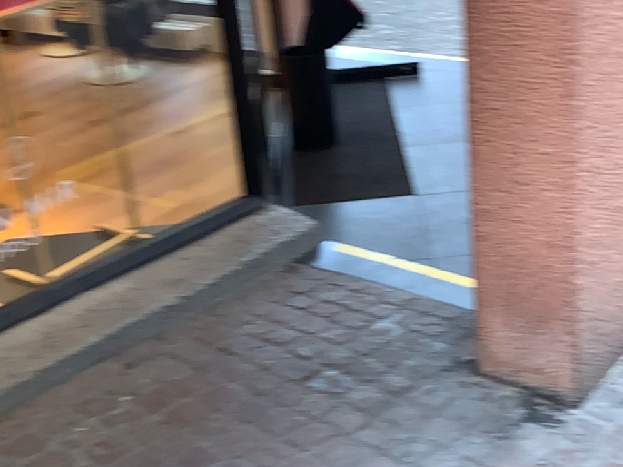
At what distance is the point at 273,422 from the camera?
8.71ft

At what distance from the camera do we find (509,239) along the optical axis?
2.60 m

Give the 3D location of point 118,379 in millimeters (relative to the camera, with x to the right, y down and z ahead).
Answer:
(-517, 392, 2869)

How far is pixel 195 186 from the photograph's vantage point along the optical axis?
4.98 m

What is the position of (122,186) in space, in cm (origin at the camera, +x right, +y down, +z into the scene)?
(-89, -23, 498)

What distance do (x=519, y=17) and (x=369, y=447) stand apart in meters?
1.10

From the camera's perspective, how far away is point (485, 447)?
2.51m

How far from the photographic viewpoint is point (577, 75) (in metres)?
2.26

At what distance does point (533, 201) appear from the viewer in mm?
2488

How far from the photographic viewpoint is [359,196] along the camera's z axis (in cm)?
469

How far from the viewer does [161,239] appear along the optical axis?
3.53 metres

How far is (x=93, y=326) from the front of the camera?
298 centimetres

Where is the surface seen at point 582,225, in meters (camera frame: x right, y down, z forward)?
(0.65, -0.02, 2.40)
